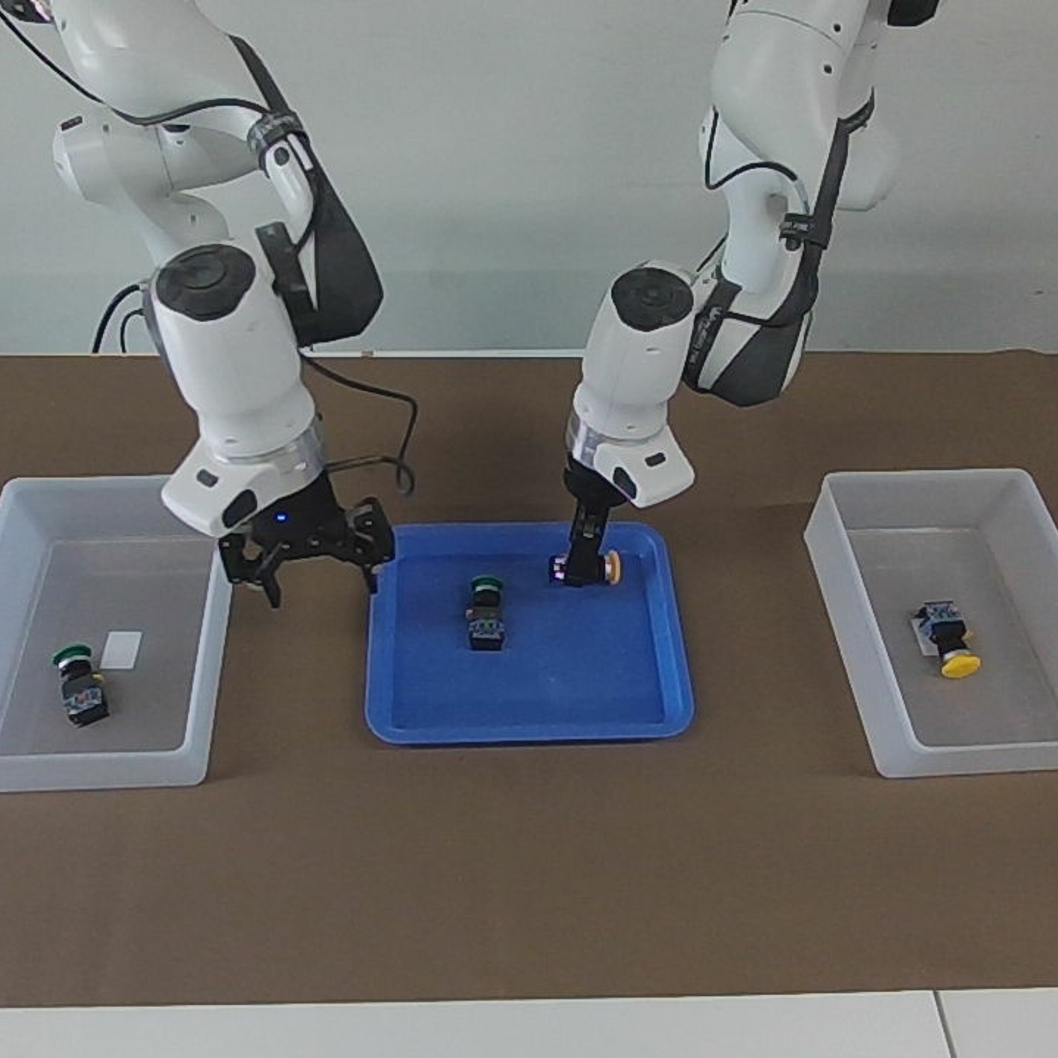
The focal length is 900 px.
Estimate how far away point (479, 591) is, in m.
1.00
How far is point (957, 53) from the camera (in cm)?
157.1
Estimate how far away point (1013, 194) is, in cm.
181.4
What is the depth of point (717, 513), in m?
1.10
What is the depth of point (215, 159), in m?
1.11
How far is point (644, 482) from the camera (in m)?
0.81
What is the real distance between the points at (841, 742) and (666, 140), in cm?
120.3
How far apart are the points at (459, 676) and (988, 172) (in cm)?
155.2
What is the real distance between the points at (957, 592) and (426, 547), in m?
0.61
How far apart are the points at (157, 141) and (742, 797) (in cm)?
99.2
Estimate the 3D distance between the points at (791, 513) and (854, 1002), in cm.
53.2
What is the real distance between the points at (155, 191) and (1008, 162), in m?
1.58
